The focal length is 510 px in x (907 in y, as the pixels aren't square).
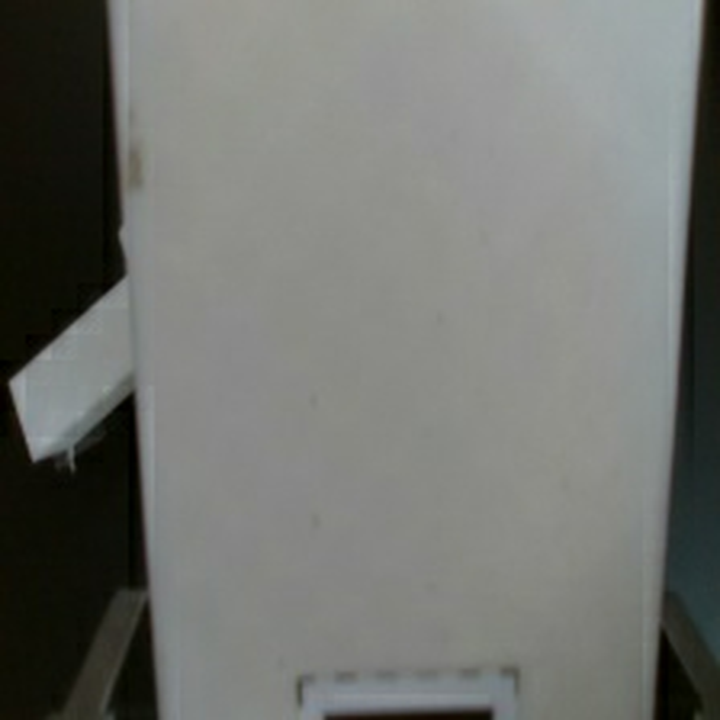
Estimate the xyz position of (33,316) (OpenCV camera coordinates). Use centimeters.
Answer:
(-15.0, -1.0, 23.0)

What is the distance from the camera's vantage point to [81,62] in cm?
22.9

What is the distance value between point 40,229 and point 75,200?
0.69 inches

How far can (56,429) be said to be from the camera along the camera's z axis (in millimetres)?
201

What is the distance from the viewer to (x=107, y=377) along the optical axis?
0.202 metres

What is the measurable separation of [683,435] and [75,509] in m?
0.284

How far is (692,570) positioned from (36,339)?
0.312 meters

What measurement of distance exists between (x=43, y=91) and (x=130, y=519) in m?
0.115

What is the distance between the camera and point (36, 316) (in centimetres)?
23.0

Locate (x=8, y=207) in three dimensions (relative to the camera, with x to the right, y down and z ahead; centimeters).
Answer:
(-16.1, -3.7, 22.9)

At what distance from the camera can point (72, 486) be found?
23.3cm

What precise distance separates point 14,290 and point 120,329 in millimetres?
68

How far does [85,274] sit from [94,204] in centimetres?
1.9

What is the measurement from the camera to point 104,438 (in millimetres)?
233

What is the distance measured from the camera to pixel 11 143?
229 mm

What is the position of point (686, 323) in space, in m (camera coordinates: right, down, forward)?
(0.151, -0.008, 0.240)

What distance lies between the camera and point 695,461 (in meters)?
0.243

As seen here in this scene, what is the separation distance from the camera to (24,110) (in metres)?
0.229
